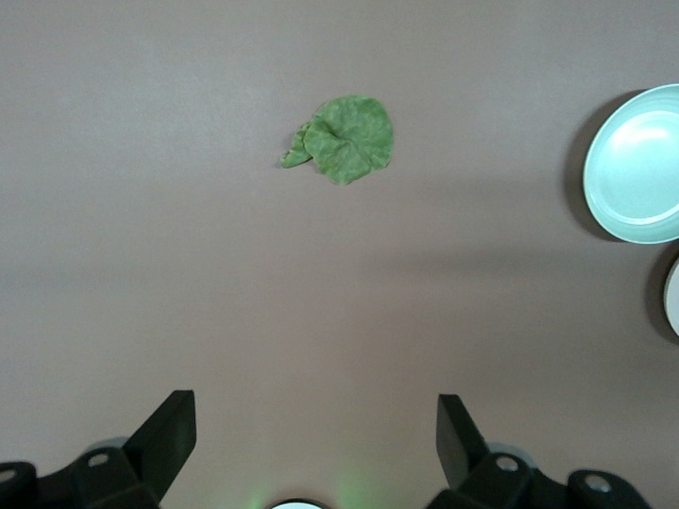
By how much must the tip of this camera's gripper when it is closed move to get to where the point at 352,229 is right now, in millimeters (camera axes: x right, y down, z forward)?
(24, -103, 399)

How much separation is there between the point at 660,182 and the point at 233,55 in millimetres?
575

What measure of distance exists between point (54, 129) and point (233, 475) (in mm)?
577

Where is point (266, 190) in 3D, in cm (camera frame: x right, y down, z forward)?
(-10.1, -9.2, 54.9)

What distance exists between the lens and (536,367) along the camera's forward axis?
0.62 m

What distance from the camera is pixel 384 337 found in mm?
606

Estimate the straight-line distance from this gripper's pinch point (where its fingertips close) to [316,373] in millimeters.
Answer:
472

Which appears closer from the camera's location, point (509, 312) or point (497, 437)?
point (509, 312)

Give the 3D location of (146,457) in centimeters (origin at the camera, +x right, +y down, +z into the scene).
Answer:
(-5.5, 5.6, 11.5)

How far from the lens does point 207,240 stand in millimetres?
567

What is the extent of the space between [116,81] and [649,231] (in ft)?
2.37

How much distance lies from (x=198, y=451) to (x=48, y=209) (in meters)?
0.43

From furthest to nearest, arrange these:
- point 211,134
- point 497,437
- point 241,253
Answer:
point 497,437 > point 241,253 > point 211,134

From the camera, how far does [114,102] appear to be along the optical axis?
518mm

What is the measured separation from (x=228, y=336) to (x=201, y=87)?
343mm

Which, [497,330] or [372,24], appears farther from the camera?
[497,330]

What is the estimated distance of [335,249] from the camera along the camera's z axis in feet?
1.87

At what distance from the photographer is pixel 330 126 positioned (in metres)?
0.52

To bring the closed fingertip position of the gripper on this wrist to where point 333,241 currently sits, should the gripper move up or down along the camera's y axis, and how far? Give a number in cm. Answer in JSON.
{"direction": "up", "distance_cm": 8.7}

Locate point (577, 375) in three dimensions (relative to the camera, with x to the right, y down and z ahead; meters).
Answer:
(0.359, 0.178, 0.623)

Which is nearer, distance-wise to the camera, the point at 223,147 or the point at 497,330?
the point at 223,147

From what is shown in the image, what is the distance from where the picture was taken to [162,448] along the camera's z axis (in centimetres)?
12.4

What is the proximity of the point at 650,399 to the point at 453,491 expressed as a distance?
0.73 meters

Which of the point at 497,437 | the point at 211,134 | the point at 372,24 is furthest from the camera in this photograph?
the point at 497,437

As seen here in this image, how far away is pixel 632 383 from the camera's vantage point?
2.054ft

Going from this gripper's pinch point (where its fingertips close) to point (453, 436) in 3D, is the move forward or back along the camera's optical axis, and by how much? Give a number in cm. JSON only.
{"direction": "back", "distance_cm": 3.8}

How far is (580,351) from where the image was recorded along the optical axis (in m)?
0.61
